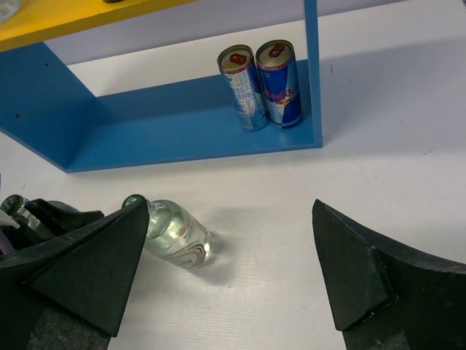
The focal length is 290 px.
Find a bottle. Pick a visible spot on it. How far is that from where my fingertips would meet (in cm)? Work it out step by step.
Where the fingertips would meet: pixel (228, 209), depth ≈ 14.9 cm
Bottle: pixel (177, 238), depth ≈ 32.6 cm
Forward = object depth - fingertip depth = 32.6 - 14.9 = 17.7 cm
Right of the fingertips ≈ -6.5 cm
Down from the fingertips ≈ 5.6 cm
Total distance = √(forward² + right² + down²) = √(17.7² + (-6.5)² + 5.6²) = 19.7 cm
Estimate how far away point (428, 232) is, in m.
0.354
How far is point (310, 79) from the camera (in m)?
0.335
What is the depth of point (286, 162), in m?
0.458
